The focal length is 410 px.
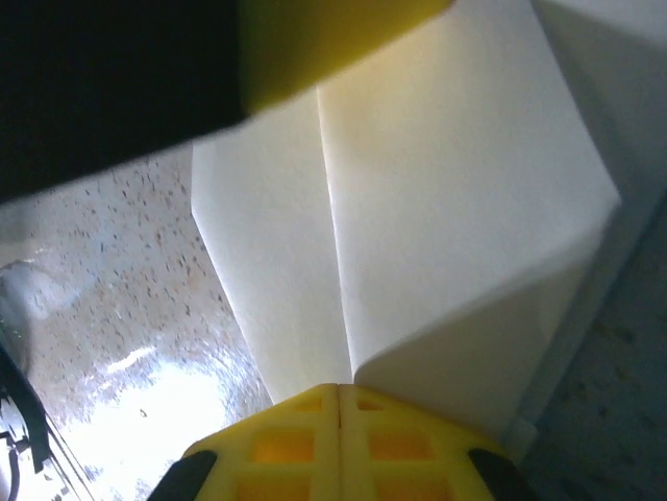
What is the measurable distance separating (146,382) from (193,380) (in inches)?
1.57

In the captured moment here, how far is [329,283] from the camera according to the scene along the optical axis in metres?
0.090

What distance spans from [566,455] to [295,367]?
6.1 centimetres

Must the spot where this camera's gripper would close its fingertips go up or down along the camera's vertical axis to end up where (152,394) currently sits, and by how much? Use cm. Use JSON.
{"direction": "down", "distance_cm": 2.2}

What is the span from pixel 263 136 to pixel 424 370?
0.060 m

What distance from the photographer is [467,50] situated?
61mm

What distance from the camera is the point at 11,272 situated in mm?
262

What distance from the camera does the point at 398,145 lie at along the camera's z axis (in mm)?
72

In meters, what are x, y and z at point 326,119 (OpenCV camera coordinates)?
(-0.002, -0.027, 0.080)

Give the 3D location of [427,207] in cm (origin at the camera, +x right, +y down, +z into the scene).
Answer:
(1.6, -0.8, 7.1)

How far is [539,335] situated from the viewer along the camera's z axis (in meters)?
0.064

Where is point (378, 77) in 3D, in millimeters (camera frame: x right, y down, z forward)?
(8, -31, 71)

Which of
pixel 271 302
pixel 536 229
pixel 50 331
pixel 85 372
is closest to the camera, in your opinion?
pixel 536 229

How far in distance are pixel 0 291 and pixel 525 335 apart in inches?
14.01

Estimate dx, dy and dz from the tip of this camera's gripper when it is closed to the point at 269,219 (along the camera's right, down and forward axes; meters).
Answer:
(-0.017, -0.043, 0.004)

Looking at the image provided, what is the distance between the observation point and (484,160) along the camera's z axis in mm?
63

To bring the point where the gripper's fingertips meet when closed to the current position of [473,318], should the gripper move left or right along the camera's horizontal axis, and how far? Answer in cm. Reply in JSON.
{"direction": "right", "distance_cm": 2.2}

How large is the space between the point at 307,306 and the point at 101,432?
194mm

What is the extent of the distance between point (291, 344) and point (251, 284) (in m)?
0.019

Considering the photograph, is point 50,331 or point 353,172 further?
point 50,331

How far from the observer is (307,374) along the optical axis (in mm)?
101

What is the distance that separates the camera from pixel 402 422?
0.073m

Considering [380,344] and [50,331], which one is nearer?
[380,344]

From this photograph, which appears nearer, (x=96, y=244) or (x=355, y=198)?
(x=355, y=198)

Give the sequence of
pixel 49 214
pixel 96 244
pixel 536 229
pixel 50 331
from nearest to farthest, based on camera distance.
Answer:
pixel 536 229 → pixel 96 244 → pixel 49 214 → pixel 50 331

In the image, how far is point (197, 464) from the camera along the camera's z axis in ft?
0.198

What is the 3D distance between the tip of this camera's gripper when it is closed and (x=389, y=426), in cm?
2.4
